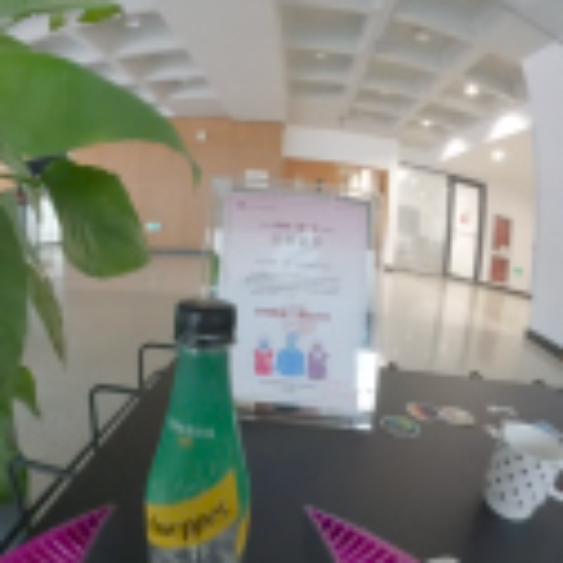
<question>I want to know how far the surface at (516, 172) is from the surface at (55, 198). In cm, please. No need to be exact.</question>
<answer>819 centimetres</answer>
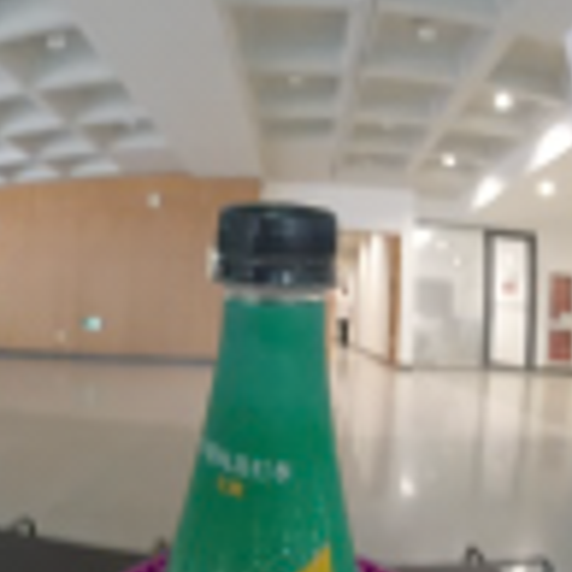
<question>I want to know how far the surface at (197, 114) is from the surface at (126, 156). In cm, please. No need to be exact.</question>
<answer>207 centimetres</answer>
